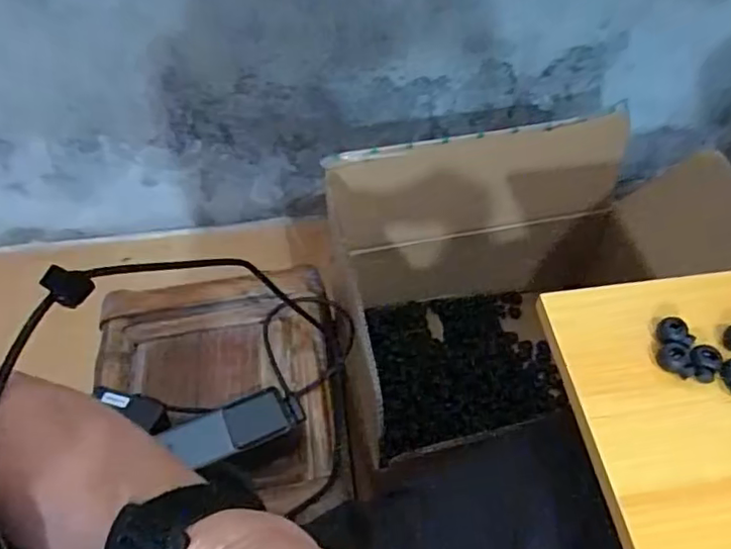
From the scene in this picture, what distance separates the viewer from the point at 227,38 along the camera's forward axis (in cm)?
83.1

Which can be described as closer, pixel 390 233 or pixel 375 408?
pixel 375 408

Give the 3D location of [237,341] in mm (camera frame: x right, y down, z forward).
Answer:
(-143, 75, 678)

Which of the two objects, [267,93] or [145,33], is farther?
[267,93]

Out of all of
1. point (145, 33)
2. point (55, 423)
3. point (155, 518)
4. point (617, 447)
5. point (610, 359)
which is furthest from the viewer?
point (145, 33)

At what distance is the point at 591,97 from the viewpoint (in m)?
0.944

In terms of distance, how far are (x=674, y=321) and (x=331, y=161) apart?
44.0 centimetres

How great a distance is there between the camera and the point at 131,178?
3.218ft

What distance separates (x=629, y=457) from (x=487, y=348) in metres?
0.564

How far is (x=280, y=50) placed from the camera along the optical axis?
33.59 inches

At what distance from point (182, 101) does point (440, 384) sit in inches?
22.00

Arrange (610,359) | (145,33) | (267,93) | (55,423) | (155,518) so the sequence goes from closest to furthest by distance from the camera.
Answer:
(155,518)
(55,423)
(610,359)
(145,33)
(267,93)

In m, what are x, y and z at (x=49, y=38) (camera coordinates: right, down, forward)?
(-0.416, -0.311, 0.810)

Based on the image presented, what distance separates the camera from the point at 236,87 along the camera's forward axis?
883mm

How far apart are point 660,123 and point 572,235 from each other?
1.024ft

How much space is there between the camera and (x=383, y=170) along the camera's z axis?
28.14 inches

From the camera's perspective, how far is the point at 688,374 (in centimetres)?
33.6

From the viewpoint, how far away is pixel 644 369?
13.57 inches

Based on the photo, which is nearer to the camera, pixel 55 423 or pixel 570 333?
pixel 55 423

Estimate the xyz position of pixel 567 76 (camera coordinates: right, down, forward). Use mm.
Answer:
(318, -310, 917)

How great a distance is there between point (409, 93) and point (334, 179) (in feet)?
0.931

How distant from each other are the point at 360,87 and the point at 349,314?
1.350 ft

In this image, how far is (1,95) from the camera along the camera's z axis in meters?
0.858
